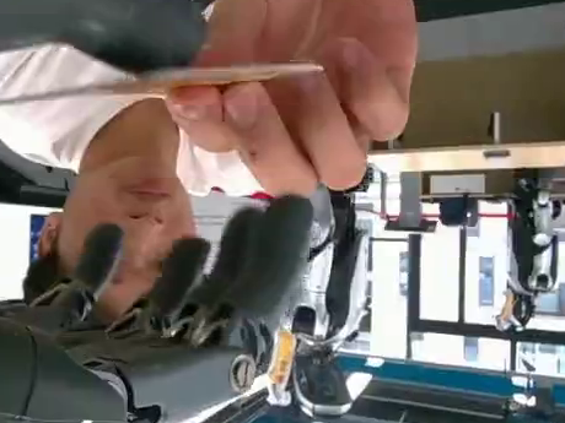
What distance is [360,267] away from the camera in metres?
1.872

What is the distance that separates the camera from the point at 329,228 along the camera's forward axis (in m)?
1.697

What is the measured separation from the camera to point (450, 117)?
2.658 metres

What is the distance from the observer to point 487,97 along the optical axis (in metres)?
2.627

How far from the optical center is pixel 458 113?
104.42 inches

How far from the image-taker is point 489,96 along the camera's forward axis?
2627 mm

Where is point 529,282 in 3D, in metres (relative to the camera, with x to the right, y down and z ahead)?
(1.562, 0.461, 3.664)

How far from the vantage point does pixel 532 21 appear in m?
2.630

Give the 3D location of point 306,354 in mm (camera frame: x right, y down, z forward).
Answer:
(79, 514, 1924)

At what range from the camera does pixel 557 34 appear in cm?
258.9

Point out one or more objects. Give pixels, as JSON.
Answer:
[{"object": "thin tan card", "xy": [160, 79]}]
